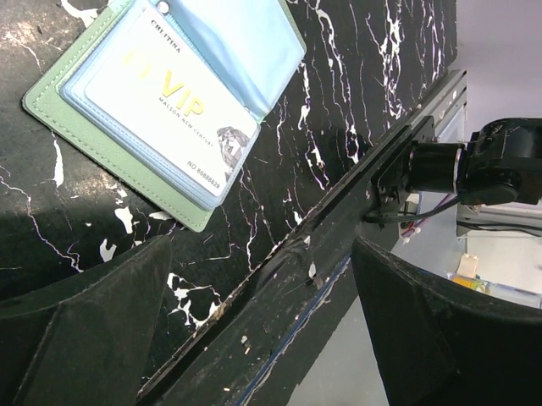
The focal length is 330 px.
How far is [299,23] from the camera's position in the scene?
245mm

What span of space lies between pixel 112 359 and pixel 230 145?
0.423 feet

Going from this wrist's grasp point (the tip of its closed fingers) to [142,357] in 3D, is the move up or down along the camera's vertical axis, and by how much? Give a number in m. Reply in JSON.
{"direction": "down", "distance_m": 0.036}

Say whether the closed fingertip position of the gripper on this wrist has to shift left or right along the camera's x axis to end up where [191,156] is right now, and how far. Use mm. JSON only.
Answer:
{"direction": "left", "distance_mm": 37}

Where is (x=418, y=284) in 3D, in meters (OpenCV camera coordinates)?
(0.042, 0.022, 0.090)

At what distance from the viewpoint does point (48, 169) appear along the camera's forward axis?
13.8cm

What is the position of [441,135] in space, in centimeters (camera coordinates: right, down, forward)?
(28.8, -11.4, 53.6)

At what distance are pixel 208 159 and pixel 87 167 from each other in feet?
0.198

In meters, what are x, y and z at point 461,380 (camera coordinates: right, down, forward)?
(0.042, 0.037, 0.070)

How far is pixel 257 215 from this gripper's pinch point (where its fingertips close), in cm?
8.8

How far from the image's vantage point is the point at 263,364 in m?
0.265

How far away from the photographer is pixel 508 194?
330 mm

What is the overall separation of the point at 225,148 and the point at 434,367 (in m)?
0.146

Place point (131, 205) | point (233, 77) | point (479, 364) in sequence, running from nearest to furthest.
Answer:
point (479, 364) → point (131, 205) → point (233, 77)

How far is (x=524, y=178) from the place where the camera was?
1.042 ft

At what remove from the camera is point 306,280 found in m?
0.298

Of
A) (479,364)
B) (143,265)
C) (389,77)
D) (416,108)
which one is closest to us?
(479,364)

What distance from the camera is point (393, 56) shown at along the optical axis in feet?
1.216

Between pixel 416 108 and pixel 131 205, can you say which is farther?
pixel 416 108

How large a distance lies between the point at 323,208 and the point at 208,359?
0.158 metres

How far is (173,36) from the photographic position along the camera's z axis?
15.9 cm

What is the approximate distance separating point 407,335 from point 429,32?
480 mm

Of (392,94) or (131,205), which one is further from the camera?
(392,94)

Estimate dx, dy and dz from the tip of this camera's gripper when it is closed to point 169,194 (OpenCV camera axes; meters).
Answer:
(-0.048, -0.024, 0.025)

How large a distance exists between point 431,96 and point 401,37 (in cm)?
13.4

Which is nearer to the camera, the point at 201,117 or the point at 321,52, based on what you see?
the point at 201,117

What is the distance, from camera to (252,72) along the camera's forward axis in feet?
0.647
